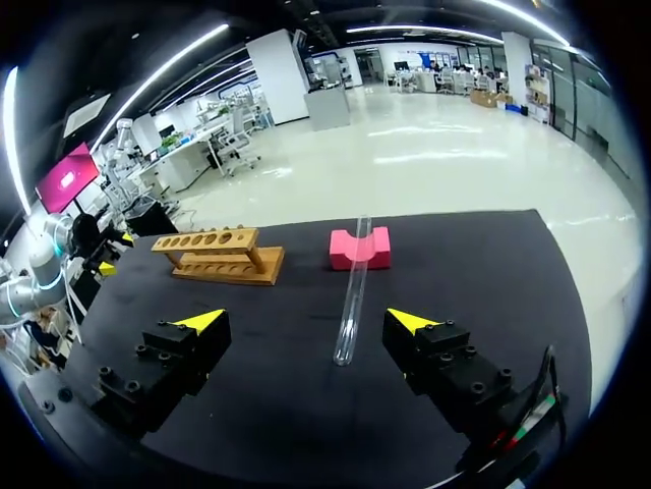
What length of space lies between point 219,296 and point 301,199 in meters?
1.745

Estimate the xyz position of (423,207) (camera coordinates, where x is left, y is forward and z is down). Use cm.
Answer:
(-88.1, 153.2, -23.5)

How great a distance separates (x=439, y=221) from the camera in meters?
0.315

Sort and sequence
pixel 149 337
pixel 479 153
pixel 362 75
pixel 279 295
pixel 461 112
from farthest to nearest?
pixel 362 75 > pixel 461 112 > pixel 479 153 > pixel 279 295 > pixel 149 337

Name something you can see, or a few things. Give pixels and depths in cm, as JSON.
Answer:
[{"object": "test tube", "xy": [353, 293], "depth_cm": 26.4}, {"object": "pink block", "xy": [380, 249], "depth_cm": 26.3}]

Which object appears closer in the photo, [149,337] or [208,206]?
[149,337]

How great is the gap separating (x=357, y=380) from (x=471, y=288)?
0.182 m

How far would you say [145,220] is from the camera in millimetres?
1635

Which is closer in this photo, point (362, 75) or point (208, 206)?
point (208, 206)

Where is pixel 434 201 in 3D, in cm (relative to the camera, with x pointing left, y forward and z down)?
(-100.5, 154.5, -29.4)

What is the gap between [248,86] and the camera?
4.535 metres

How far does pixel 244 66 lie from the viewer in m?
4.352

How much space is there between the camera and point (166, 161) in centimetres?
296.2

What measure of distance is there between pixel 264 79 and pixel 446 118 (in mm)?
3877

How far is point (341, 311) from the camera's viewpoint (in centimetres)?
25.3

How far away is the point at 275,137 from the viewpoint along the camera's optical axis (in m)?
3.983

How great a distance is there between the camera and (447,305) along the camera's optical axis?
216 mm

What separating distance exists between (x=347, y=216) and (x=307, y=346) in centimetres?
149.2
